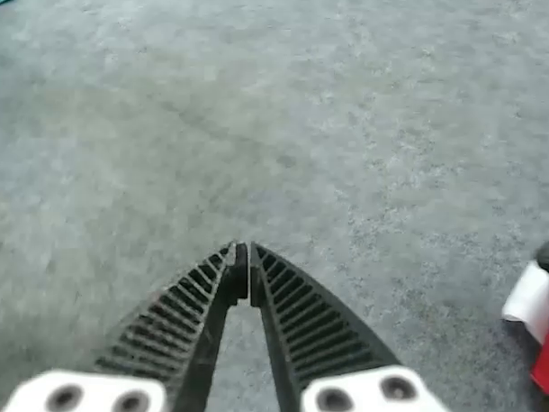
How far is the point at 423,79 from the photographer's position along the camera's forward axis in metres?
0.28

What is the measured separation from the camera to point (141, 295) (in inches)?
9.71

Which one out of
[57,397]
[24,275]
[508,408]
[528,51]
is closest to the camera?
[57,397]

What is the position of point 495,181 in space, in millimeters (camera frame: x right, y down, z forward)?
(140, -15, 261)

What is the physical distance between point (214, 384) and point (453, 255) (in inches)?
6.24

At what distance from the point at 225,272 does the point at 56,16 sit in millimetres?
288

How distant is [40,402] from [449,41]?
317mm

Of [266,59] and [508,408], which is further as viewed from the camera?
[266,59]

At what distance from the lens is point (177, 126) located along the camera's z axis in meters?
0.28

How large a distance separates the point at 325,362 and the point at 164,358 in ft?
0.11

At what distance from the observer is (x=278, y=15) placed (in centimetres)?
30.3

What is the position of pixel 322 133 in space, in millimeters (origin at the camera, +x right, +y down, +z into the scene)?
(32, -48, 274)

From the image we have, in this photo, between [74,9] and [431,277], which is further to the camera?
[74,9]

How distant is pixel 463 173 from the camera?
0.863 ft

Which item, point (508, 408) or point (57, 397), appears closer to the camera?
point (57, 397)

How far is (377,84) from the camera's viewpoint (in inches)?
11.19

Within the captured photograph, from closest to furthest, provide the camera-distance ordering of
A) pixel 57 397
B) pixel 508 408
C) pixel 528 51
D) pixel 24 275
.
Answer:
pixel 57 397 → pixel 508 408 → pixel 24 275 → pixel 528 51

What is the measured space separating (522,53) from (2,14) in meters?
0.39

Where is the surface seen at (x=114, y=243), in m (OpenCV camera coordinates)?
(-0.100, 0.024, 0.256)

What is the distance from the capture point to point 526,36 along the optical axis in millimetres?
294

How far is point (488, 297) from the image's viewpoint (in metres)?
0.24

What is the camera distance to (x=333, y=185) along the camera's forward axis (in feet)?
0.86

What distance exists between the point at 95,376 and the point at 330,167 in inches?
8.30
